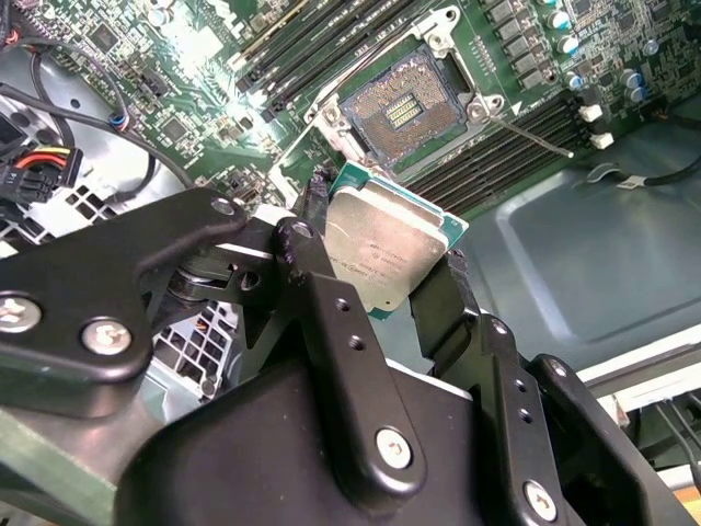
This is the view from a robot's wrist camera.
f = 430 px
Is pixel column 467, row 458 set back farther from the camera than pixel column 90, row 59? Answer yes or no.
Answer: No.
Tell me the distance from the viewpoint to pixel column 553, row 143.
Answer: 26.4 cm.
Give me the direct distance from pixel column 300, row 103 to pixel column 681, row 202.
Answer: 20.8 cm.
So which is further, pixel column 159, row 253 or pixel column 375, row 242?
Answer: Pixel column 375, row 242.
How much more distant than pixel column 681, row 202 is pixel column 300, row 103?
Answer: 4.5 cm.
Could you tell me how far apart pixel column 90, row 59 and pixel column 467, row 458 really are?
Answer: 28.0 cm.
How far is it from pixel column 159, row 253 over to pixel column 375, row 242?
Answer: 8.0 cm.
